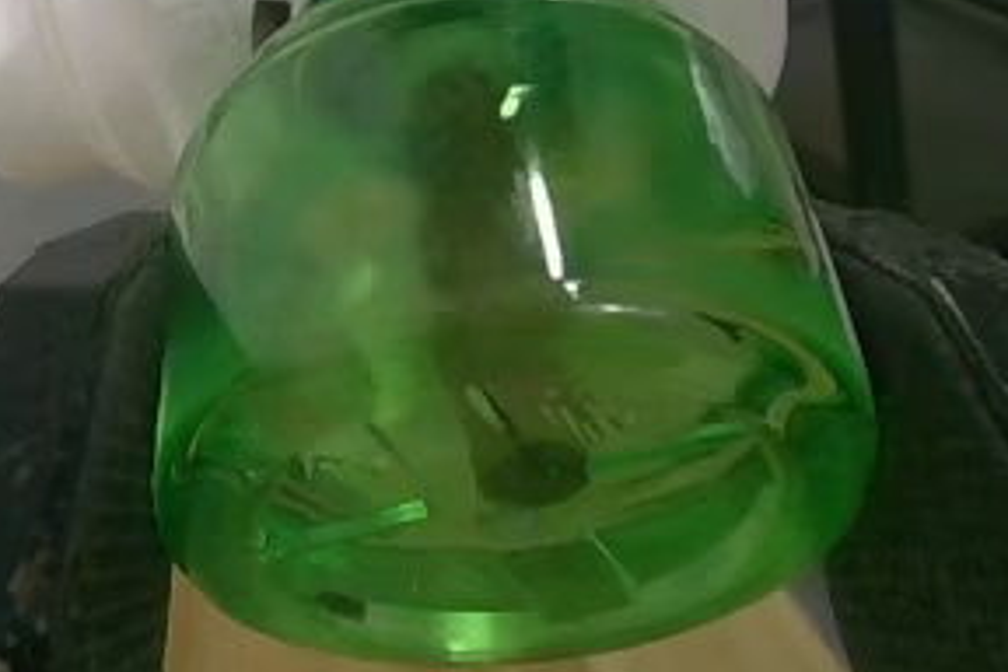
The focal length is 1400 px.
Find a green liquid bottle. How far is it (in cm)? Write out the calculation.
Location: (516, 390)
Edge pixels: (179, 266), (843, 309)
Size in the image = √((843 − 179)² + (309 − 266)²) = 665 px
True size ≈ 3.8 cm
Depth = focal length × true size ÷ size in the image = 1400 × 3.8 ÷ 665 = 8.0 cm
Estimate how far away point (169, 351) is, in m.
0.08
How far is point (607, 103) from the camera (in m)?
0.08
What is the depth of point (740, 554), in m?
0.08
